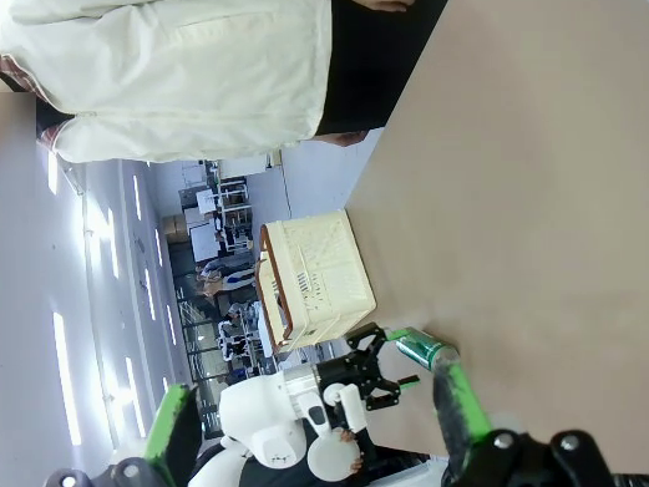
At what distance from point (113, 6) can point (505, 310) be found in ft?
2.350

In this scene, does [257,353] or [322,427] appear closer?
[322,427]

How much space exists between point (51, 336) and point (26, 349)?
18.06 inches

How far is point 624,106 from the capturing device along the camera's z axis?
31.6 centimetres

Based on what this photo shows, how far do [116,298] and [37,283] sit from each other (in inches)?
57.49

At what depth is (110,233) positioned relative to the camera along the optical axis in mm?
4543

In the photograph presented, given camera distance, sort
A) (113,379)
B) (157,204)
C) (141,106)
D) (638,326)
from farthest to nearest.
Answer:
(157,204), (113,379), (141,106), (638,326)

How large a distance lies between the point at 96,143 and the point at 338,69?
44.3 centimetres

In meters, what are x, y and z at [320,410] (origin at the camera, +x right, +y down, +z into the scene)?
(-0.006, 0.261, 0.665)

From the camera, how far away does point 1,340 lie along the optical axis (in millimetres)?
2194

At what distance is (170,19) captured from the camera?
1.938 feet

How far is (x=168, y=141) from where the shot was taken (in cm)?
72.0

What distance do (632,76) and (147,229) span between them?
200.59 inches

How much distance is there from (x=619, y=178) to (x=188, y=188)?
5145 millimetres

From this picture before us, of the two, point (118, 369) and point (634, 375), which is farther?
point (118, 369)

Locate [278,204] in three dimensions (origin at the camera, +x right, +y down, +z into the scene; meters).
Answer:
(-0.507, -0.427, 4.894)

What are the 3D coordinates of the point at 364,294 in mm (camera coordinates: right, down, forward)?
(90, 115, 997)

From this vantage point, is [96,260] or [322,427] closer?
[322,427]

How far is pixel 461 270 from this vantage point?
0.635 meters

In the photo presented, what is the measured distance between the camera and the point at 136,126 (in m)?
0.682

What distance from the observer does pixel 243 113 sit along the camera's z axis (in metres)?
0.724

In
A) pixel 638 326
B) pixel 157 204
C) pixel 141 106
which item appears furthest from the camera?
pixel 157 204

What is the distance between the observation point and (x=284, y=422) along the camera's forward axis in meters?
0.703
